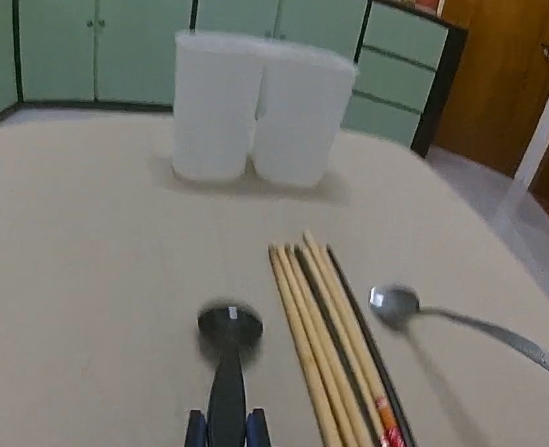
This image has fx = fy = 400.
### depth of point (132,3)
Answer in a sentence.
That's 63.0 in.

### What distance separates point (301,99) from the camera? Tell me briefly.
Approximately 13.0 in.

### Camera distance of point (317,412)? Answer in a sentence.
Its depth is about 7.3 in.

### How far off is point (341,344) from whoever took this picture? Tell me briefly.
About 9.0 in.

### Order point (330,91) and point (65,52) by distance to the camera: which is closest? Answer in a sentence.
The nearer one is point (330,91).

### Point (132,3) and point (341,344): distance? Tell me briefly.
Best guess: 74.7 in.

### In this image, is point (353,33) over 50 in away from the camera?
yes

